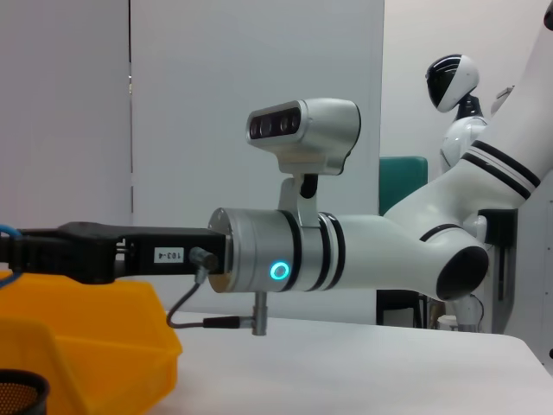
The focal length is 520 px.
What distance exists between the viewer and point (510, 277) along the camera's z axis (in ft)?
6.041

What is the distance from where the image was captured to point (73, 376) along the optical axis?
0.366 m

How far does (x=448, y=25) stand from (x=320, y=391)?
2.211m

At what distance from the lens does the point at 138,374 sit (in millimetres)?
432

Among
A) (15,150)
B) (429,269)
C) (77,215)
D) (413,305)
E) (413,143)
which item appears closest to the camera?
(429,269)

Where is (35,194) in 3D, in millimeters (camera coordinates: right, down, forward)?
(-274, -18, 621)

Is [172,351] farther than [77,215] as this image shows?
No

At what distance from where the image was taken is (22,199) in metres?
0.598

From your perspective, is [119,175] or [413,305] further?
[413,305]

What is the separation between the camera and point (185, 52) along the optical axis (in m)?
0.802

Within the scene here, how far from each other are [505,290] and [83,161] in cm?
159.8

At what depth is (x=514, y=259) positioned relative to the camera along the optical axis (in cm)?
183.1

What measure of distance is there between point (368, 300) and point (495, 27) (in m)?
1.991

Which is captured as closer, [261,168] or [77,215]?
[77,215]

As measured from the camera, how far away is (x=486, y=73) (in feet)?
7.717

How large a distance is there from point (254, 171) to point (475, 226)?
1.184 m

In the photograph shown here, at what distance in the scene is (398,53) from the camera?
95.41 inches

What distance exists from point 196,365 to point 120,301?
16.1cm

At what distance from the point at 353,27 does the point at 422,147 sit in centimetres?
177.5

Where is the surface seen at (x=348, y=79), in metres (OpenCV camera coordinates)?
(0.112, -0.186, 0.758)

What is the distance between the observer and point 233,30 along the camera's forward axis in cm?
78.4

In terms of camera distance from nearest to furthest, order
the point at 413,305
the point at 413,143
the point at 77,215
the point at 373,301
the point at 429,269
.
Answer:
the point at 429,269
the point at 77,215
the point at 373,301
the point at 413,305
the point at 413,143

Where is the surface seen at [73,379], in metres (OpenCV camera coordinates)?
(-0.135, 0.117, 0.366)
